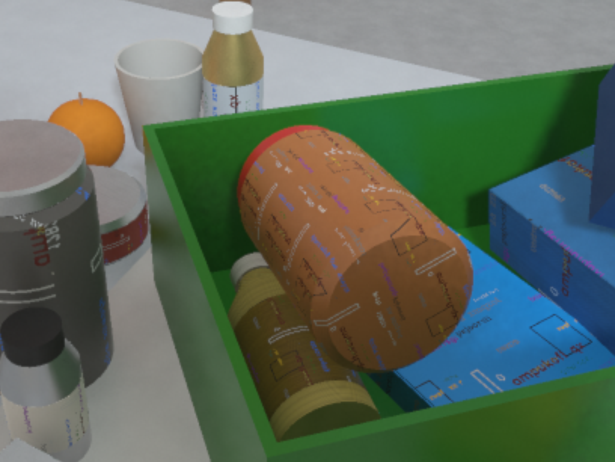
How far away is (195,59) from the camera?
28.82 inches

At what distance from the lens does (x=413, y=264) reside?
1.374 ft

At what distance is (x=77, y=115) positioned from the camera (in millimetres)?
676

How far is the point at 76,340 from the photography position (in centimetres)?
49.5

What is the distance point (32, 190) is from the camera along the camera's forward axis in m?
0.43

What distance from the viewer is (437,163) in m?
0.62

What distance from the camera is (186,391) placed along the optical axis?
20.83 inches

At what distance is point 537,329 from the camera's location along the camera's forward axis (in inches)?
21.61

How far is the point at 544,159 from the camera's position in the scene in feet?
2.15
